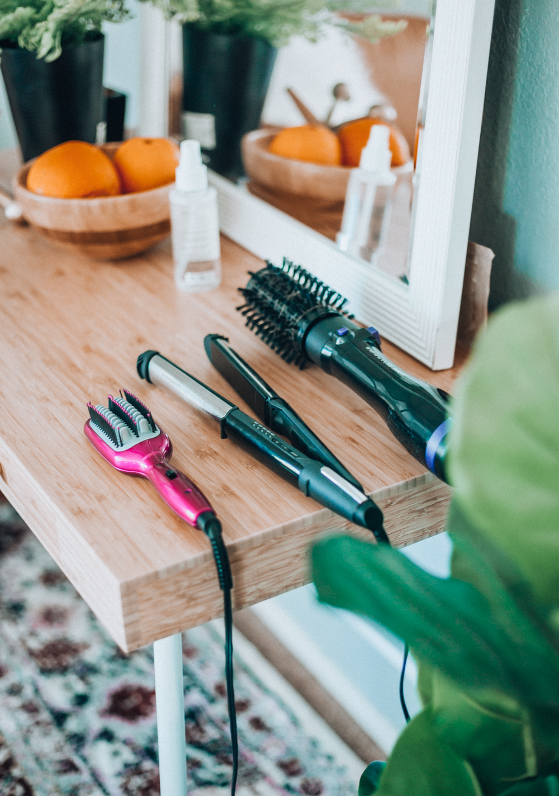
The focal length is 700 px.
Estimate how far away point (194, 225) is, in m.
0.753
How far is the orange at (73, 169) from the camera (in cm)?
77.0
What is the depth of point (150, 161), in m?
0.808
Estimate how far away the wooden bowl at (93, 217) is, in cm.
77.9
